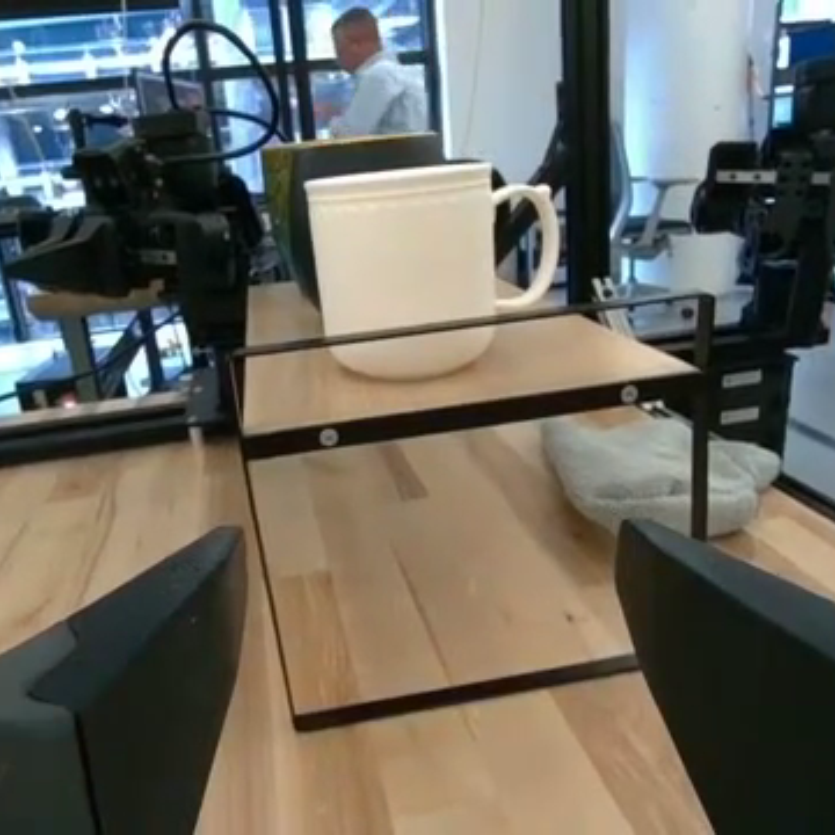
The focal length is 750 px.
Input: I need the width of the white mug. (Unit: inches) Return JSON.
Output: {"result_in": 2.6}
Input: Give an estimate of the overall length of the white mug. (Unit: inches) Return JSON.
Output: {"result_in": 4.9}
